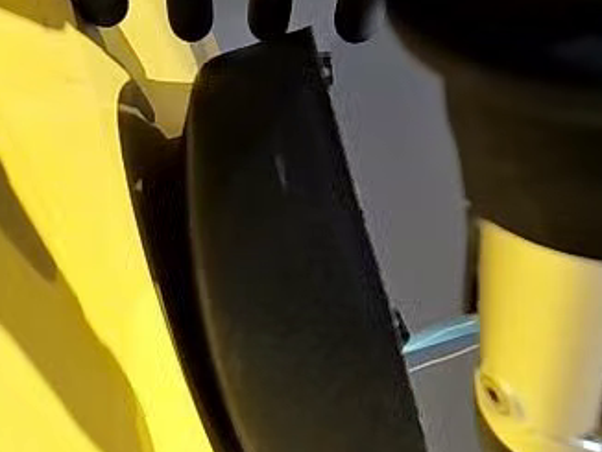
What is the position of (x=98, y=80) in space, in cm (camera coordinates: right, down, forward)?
(-5.1, -3.7, 13.4)

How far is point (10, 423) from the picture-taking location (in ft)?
0.292

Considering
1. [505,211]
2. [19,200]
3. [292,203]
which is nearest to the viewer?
[505,211]

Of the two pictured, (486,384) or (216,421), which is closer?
(486,384)

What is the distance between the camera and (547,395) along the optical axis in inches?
3.47

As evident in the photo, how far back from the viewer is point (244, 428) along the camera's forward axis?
13.0 centimetres

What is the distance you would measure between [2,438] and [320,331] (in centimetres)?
6.7

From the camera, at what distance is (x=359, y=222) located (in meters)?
0.132

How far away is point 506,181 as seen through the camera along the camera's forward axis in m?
0.066

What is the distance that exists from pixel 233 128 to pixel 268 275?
0.115ft

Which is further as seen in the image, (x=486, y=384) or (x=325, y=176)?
(x=325, y=176)

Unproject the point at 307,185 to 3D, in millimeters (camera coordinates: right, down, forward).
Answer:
(2, -10, 127)

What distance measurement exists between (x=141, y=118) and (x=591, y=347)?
0.381ft

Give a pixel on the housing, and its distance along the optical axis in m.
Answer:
(298, 318), 0.128 m

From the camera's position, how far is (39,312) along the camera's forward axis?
0.097 m

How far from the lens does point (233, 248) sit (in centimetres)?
12.5

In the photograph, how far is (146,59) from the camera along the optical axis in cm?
21.4
